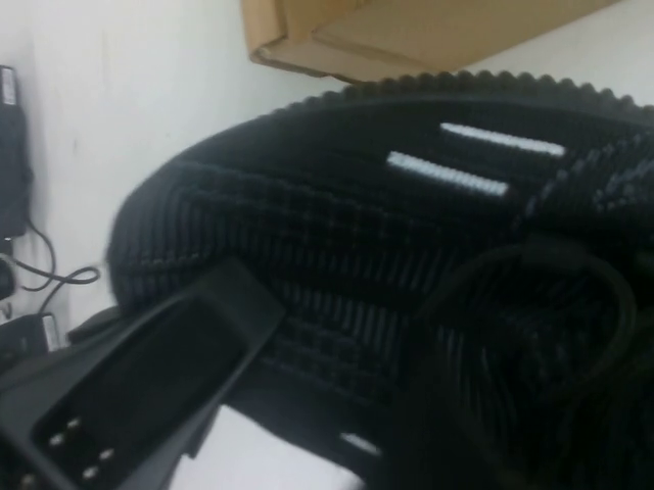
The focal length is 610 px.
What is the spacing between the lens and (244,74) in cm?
50.0

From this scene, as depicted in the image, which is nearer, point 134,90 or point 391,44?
point 391,44

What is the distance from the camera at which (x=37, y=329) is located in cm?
71.6

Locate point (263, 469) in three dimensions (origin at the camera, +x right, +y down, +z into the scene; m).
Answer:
(-0.045, 0.177, 0.503)

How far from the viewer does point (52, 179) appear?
726mm

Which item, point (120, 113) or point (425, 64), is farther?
point (120, 113)

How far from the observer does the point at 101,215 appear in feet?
2.15

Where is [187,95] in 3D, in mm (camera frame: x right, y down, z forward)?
(-117, -140, 552)

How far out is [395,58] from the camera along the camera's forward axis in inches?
12.26

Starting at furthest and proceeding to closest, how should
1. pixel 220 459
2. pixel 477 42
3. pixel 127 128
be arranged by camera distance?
pixel 127 128
pixel 220 459
pixel 477 42

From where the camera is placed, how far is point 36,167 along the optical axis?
0.75 meters

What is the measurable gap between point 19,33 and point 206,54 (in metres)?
0.38

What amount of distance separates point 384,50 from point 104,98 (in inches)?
17.11

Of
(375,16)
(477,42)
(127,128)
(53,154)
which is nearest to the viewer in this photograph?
(375,16)

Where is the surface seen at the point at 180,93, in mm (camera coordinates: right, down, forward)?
(-125, -144, 559)

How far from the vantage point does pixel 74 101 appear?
68.7 centimetres

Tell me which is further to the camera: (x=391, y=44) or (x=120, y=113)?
(x=120, y=113)

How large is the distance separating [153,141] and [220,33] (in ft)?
0.42

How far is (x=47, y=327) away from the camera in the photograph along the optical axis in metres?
0.72

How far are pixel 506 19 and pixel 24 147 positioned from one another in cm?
61.7

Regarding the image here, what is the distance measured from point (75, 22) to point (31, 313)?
350 mm

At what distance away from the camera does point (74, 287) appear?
0.70 m

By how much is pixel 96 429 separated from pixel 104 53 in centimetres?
56.9
